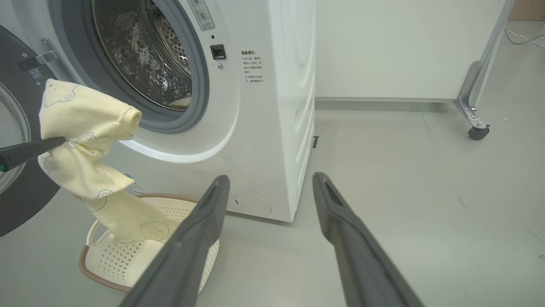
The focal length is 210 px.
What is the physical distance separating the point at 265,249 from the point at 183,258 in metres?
0.543

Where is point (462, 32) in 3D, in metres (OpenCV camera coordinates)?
(0.678, -0.426, 0.719)

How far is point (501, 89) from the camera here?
100.2 cm

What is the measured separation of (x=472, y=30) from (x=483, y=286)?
0.814 meters

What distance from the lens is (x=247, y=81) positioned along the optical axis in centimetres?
32.6

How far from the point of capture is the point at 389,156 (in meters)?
0.757

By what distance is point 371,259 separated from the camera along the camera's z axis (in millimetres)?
66

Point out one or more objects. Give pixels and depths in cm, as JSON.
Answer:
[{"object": "drum", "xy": [141, 56], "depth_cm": 62.5}]

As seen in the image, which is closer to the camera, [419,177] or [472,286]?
[472,286]

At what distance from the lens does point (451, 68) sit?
799mm

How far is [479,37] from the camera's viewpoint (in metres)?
0.717

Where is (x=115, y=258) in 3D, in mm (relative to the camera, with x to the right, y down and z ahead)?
(-406, 277, 534)

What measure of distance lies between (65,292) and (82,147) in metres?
0.547

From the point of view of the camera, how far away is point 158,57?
0.660 m

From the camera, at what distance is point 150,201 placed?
58.9cm

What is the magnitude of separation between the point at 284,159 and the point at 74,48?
478 millimetres
